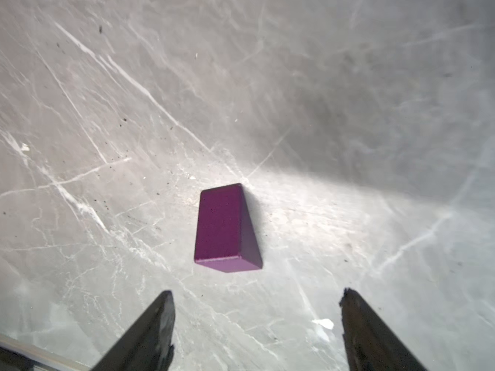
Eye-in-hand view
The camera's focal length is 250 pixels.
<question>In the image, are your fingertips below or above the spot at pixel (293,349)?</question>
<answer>The fingertips appear above the spot at pixel (293,349) in the image.</answer>
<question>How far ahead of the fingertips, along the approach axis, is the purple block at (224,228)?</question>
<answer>Around 5.2 cm to go.</answer>
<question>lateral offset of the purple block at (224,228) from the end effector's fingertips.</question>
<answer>Just about 1.8 cm left.</answer>
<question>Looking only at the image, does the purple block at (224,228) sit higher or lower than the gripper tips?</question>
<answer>The purple block at (224,228) is higher in the image.</answer>
